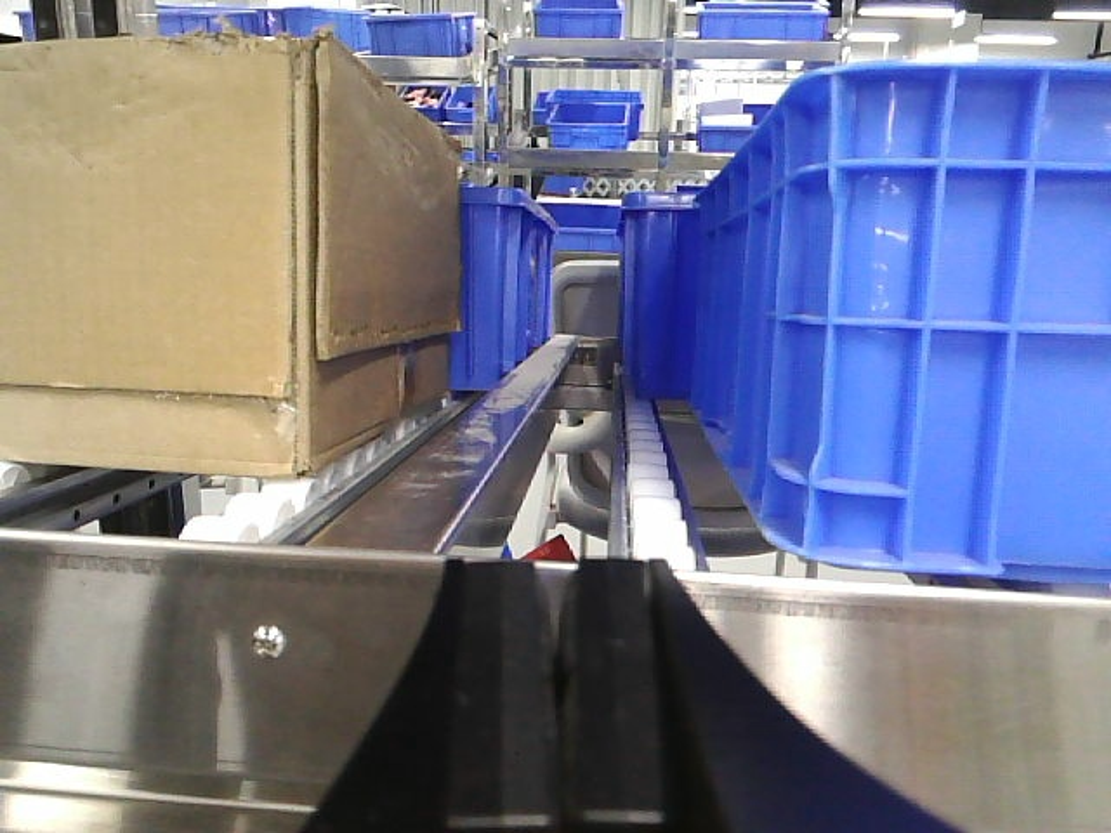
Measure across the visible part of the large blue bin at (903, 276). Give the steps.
Actual size ≈ 16.3 cm
Endpoints: (903, 65), (903, 570)
Size in the image = 570 − 65 = 505 px
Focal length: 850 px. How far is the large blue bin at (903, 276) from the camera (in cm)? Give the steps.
Distance = focal length × actual size ÷ size in the image = 850 × 16.3 ÷ 505 = 27.4 cm
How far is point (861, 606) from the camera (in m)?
0.223
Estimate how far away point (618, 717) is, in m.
0.082
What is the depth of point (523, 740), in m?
0.076
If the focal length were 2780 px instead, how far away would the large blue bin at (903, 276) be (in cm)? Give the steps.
Distance = focal length × actual size ÷ size in the image = 2780 × 16.3 ÷ 505 = 89.7 cm
